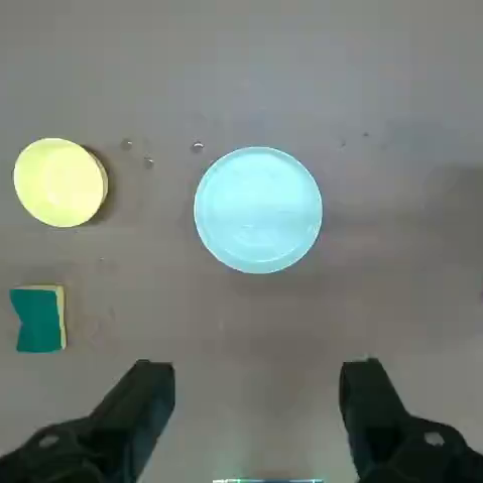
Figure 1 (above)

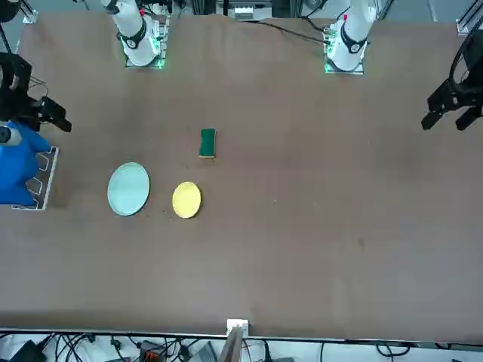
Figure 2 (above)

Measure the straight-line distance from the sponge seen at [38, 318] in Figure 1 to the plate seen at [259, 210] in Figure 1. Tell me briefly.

Straight line: 37.2 cm.

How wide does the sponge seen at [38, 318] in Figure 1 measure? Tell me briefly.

6.7 cm wide.

